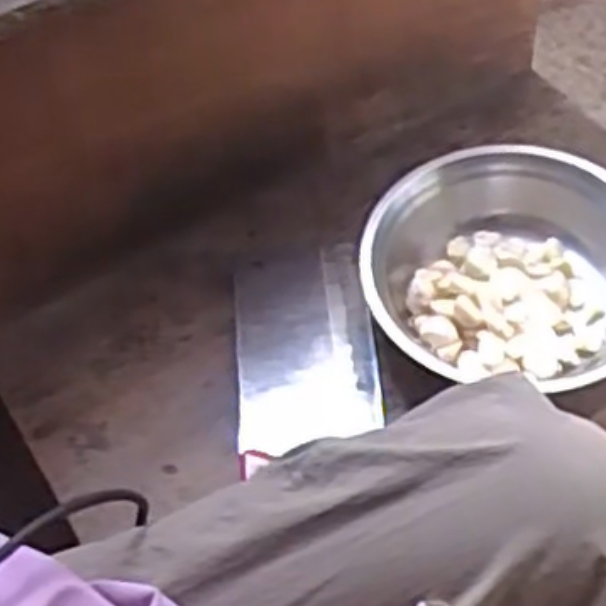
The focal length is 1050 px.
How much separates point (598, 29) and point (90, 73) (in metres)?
0.831

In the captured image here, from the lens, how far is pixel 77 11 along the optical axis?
616mm

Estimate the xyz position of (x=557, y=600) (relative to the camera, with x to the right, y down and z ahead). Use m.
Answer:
(0.103, 0.120, 0.420)

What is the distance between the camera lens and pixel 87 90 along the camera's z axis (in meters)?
0.666

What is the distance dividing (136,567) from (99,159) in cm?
34.0

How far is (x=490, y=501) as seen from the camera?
42.3cm

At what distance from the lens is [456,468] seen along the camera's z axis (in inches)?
16.88

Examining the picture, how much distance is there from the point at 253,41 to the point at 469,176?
17.8 cm

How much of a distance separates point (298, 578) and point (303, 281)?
1.134 feet

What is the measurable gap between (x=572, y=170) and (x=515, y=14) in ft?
0.540

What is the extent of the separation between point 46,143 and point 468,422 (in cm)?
36.4

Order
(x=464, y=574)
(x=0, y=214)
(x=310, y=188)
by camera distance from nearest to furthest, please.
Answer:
(x=464, y=574) → (x=0, y=214) → (x=310, y=188)

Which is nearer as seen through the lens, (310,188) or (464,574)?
(464,574)

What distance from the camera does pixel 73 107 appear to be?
2.205ft

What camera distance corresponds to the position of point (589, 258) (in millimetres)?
735

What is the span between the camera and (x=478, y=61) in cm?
82.4

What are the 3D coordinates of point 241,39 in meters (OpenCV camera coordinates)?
(-0.040, -0.175, 0.698)

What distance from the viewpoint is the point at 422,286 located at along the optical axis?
0.725m

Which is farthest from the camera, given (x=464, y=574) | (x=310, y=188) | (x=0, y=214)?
(x=310, y=188)

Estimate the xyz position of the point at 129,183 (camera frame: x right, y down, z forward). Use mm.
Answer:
(-120, -84, 741)

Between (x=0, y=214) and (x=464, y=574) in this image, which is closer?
(x=464, y=574)

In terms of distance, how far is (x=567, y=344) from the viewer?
2.331 feet
